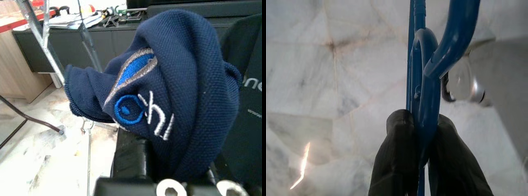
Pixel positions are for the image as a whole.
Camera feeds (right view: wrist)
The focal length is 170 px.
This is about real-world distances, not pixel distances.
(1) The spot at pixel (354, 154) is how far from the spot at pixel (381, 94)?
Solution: 328 millimetres
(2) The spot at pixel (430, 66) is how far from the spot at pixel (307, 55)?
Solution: 764 millimetres
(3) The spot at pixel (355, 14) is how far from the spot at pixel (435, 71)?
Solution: 663 millimetres
